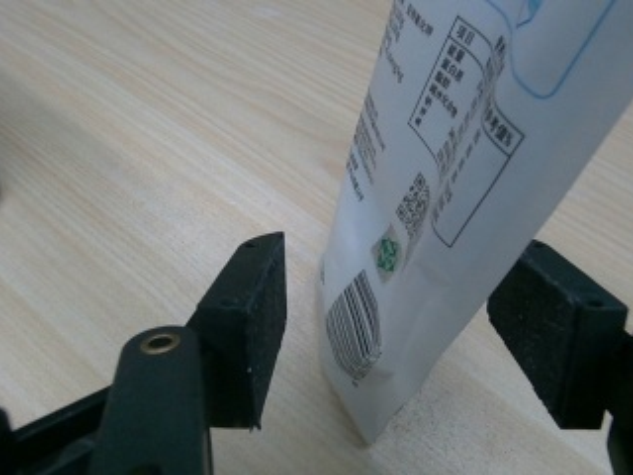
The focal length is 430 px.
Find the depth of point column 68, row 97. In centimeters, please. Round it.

Close to 23 centimeters.

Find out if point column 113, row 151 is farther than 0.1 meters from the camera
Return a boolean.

true

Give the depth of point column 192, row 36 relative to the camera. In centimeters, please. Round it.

I'd estimate 28 centimeters.

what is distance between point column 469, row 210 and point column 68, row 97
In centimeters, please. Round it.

roughly 23 centimeters

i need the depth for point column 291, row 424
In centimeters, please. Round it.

Its depth is about 14 centimeters.

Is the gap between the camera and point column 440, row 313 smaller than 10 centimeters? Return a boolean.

true

